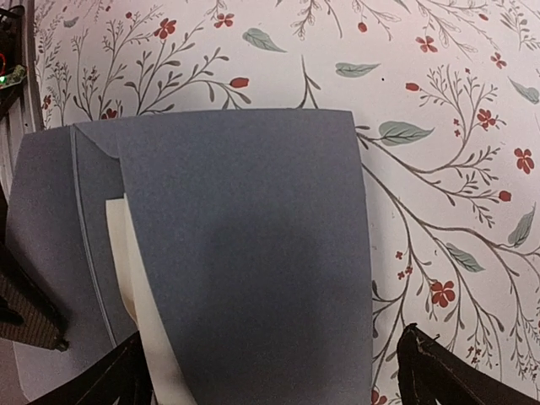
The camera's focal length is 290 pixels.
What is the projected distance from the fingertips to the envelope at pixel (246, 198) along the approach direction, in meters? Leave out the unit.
0.023

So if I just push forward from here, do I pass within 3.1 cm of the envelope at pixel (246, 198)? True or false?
false

